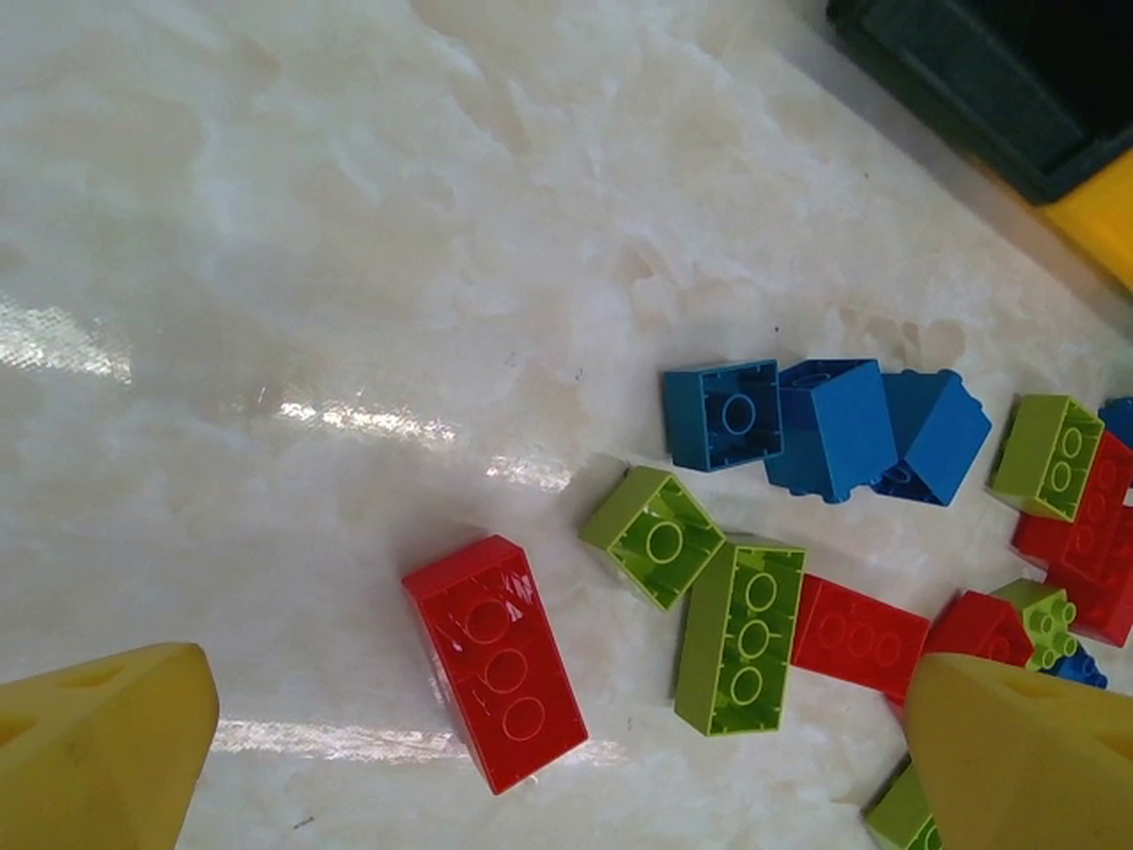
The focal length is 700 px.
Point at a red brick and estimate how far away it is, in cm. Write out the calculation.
Position in the image: (496, 659)
Edge pixels: (457, 550), (538, 770)
Span in pixels = sqrt((538 - 457)^2 + (770 - 550)^2) = 234 px
True span ≈ 6.7 cm
Depth = focal length * true span / span in pixels = 700 * 6.7 / 234 = 20.0 cm
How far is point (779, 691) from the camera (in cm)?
23.8
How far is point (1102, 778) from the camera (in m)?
0.06
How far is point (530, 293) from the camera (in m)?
0.21
